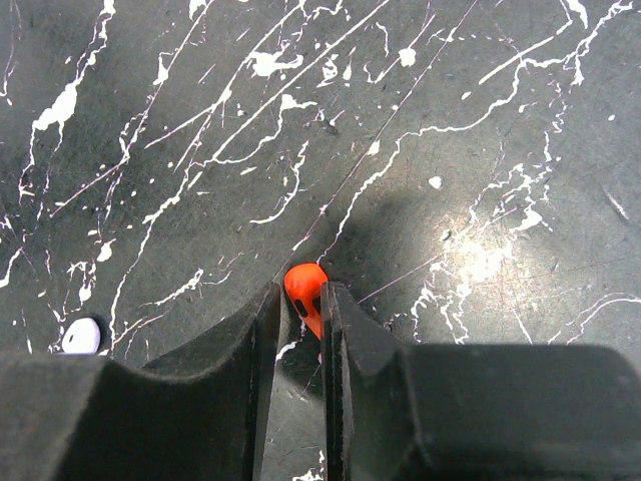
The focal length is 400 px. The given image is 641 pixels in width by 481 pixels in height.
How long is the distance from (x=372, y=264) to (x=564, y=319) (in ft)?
0.24

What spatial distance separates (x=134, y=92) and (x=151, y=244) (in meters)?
0.07

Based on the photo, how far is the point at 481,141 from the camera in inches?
5.74

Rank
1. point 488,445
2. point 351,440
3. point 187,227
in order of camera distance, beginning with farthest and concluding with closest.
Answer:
point 187,227, point 351,440, point 488,445

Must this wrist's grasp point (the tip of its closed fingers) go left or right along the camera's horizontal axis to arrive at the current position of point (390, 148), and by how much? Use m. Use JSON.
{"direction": "right", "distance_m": 0.035}

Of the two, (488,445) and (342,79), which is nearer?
(488,445)

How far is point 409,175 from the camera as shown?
0.496 feet

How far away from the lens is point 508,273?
147mm

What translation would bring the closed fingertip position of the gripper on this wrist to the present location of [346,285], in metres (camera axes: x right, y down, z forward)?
(0.018, 0.000, 0.009)

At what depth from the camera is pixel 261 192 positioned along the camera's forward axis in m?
0.16

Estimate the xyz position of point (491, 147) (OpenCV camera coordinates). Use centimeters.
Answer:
(6.3, -3.6, 14.5)

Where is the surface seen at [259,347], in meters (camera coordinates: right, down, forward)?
(-0.016, 0.027, 0.102)

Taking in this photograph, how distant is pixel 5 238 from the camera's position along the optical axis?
0.19 meters

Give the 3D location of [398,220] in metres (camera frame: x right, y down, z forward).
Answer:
(0.030, -0.009, 0.153)

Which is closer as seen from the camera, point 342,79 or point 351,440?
point 351,440

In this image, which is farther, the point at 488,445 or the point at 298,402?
the point at 298,402

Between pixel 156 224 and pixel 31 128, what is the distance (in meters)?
0.08

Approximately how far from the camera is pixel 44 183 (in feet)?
0.59

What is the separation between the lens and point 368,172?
0.15 meters

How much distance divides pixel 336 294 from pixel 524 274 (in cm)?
7.4

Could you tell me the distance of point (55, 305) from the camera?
18.4cm

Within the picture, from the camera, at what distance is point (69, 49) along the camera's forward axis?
0.17 m

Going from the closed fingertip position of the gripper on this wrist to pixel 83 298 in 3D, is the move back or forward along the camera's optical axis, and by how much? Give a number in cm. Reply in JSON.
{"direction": "forward", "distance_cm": 3.2}

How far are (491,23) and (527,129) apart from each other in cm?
4.1

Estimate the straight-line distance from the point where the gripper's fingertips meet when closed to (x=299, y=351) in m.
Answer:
0.03

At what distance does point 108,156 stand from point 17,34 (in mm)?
73

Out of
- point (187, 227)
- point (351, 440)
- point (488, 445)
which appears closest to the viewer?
point (488, 445)
